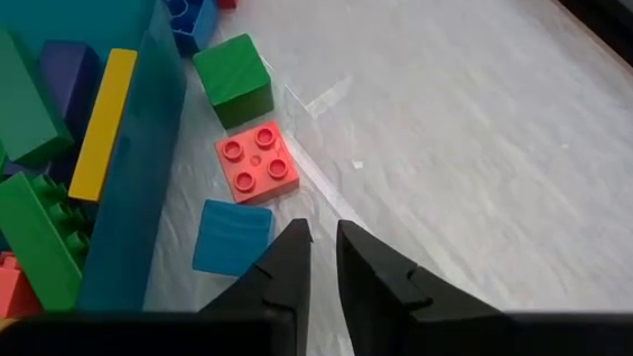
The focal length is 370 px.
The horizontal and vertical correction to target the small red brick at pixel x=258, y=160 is 23mm left and 2mm up.
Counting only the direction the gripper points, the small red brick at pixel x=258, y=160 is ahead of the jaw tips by 71mm.
